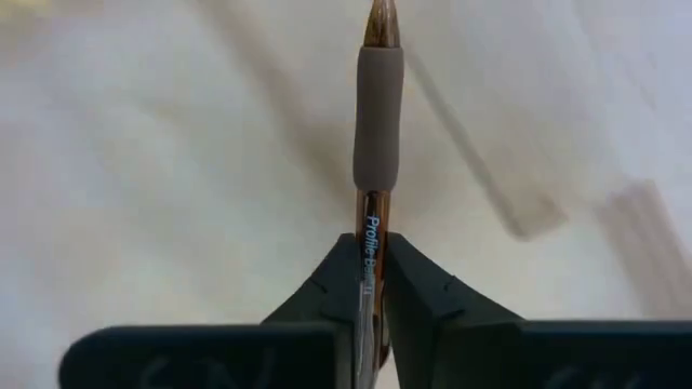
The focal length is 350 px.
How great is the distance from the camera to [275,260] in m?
0.14

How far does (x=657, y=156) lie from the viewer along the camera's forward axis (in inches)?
4.21

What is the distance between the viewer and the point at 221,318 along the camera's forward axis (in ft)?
0.50

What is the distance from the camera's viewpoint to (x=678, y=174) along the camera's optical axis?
0.11 m

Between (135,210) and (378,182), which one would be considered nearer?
(378,182)

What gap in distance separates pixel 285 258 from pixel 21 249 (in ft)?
0.39

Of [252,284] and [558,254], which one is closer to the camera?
[558,254]

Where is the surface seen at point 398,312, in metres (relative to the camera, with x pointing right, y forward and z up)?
(0.013, 0.082, -0.027)

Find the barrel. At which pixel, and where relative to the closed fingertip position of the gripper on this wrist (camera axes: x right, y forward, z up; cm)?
(371,240), offset (-0.3, -1.0, 0.6)

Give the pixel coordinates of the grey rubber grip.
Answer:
[377,108]

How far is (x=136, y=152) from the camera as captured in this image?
0.13m

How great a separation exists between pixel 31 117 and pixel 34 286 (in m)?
0.08

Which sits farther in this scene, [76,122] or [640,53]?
[76,122]

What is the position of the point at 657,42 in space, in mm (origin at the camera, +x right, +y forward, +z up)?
(87, 97, 42)

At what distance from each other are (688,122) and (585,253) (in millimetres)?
49

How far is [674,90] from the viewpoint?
0.329 ft

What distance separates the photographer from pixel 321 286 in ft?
0.23

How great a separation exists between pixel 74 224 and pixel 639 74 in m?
0.21

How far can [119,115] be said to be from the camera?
0.405 feet
